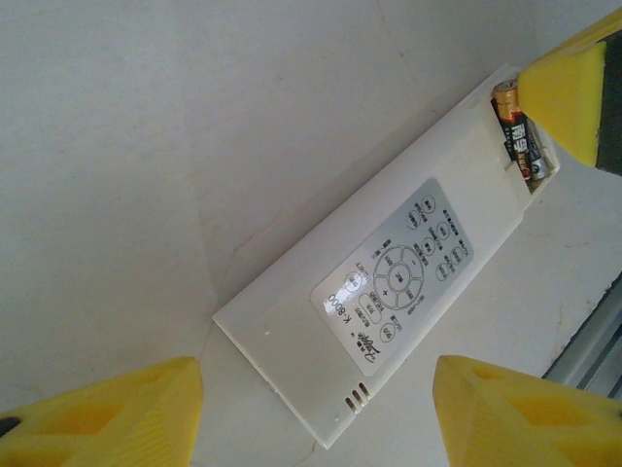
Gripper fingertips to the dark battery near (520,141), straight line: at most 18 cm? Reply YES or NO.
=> YES
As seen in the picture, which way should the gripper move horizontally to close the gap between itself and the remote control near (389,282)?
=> right
